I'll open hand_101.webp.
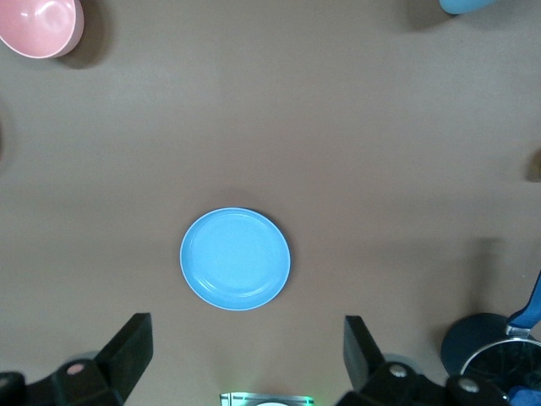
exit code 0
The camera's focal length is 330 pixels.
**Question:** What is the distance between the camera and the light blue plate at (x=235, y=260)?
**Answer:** 60.6 centimetres.

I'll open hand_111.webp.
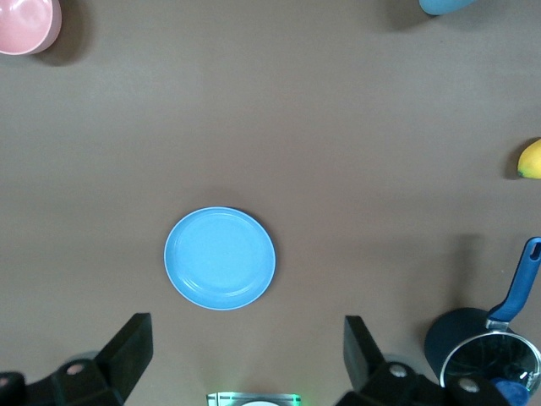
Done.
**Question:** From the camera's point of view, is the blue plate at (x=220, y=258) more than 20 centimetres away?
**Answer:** yes

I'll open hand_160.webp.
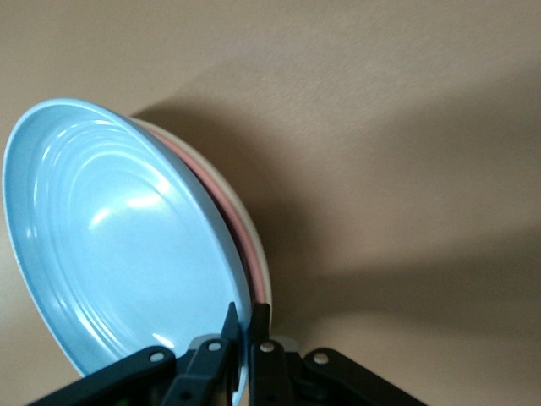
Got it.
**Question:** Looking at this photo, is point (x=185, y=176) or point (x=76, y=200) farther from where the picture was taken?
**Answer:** That would be point (x=76, y=200).

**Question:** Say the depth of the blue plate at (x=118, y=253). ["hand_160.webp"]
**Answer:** Maybe 20.8 centimetres.

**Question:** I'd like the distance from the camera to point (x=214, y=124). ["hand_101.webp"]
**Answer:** About 55.7 centimetres.

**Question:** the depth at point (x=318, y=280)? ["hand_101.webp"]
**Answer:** 61.2 centimetres.

